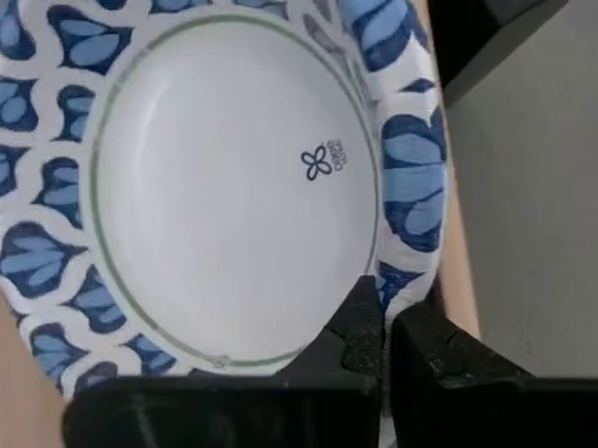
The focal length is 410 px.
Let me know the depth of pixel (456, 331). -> 70 millimeters
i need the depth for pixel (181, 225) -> 167 millimeters
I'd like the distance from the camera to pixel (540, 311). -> 1031 millimeters
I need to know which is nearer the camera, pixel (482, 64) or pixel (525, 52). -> pixel (482, 64)
